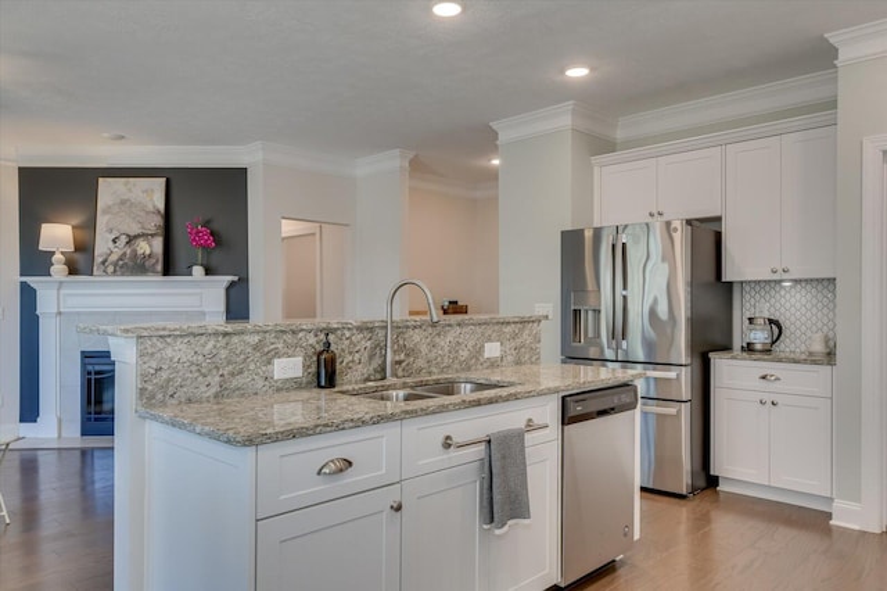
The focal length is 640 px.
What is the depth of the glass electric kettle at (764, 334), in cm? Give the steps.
Opposite edges: (745, 333), (782, 333)
Physical size ≈ 24.4 cm
Size in the image = 782 − 745 = 37 px
Distance from the camera = focal length × physical size / size in the image = 640 × 24.4 / 37 = 422.1 cm
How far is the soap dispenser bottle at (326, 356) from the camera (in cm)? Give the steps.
Opposite edges: (326, 331), (326, 388)
Physical size ≈ 22.3 cm
Size in the image = 388 − 331 = 57 px
Distance from the camera = focal length × physical size / size in the image = 640 × 22.3 / 57 = 250.4 cm
